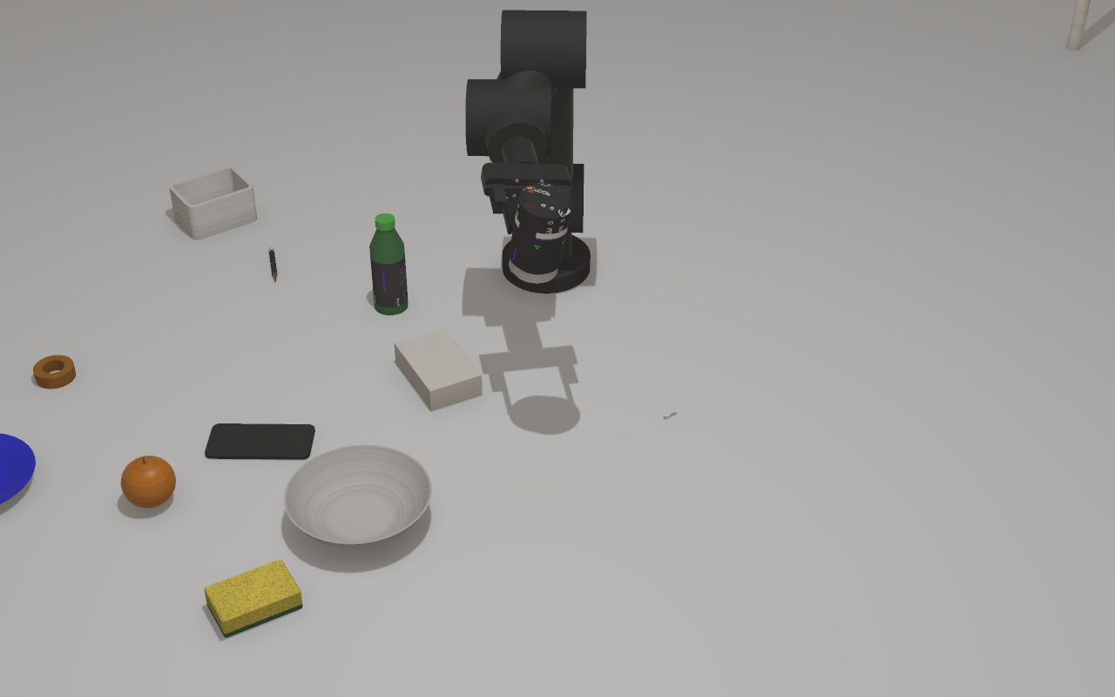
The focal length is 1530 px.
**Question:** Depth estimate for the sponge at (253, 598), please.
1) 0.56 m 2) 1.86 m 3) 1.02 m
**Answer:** 2

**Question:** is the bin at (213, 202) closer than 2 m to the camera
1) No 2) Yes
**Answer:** 1

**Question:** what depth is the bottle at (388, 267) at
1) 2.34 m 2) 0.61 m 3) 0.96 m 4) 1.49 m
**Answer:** 1

